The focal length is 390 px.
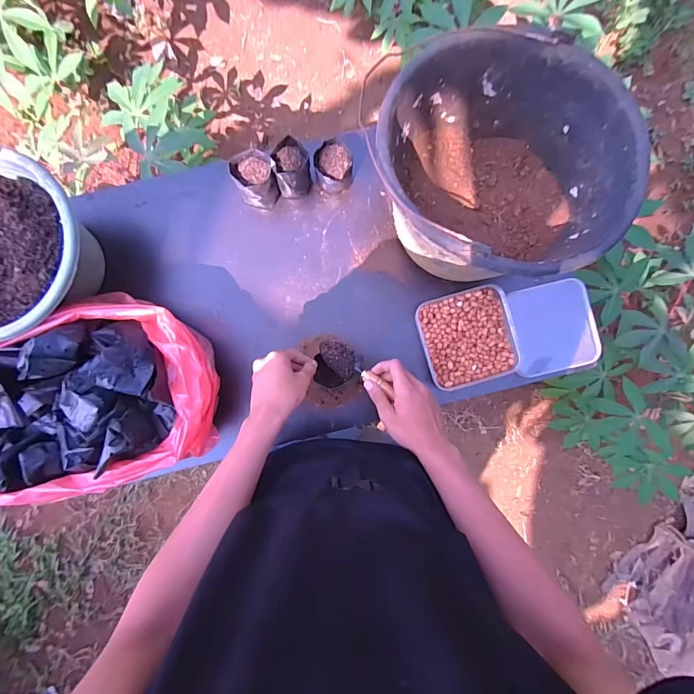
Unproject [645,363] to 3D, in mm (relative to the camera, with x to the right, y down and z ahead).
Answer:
(722, 40, 956)

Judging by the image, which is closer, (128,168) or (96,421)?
(96,421)

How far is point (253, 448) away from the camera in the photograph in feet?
1.492

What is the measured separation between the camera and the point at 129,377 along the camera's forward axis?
53.8 centimetres

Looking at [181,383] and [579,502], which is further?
[579,502]

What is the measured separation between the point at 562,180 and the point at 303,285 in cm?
43.5

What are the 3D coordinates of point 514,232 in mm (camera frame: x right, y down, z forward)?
(250, -171, 591)

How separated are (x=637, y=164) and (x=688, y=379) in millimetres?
694

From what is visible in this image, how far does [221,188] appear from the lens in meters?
0.686

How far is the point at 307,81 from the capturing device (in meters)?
1.428

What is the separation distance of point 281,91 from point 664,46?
129.3 centimetres

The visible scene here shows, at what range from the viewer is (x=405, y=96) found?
488mm

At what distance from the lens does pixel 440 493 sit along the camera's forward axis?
0.472 metres

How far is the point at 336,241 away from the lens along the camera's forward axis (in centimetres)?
68.5

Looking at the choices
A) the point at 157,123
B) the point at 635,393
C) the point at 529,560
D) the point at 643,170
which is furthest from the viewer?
the point at 635,393

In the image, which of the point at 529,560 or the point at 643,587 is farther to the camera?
the point at 643,587

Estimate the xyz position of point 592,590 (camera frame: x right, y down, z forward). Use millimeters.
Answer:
(928, 918, 1489)

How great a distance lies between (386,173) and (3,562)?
1.792 m

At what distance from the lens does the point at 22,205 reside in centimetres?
55.4

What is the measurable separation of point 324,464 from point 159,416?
10.11 inches

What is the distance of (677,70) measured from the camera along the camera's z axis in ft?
4.395

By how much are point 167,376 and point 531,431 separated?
4.278 feet

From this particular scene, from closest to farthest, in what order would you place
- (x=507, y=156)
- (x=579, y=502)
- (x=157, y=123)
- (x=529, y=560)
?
(x=529, y=560) → (x=507, y=156) → (x=157, y=123) → (x=579, y=502)
